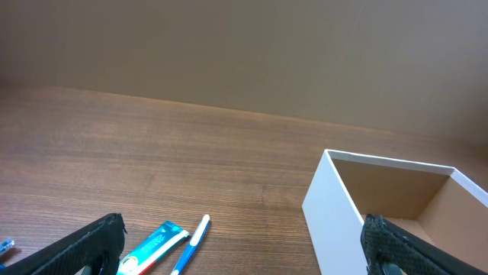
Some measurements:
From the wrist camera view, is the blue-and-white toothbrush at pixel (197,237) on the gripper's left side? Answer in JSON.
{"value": true}

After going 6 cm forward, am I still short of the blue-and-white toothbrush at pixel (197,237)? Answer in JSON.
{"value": true}

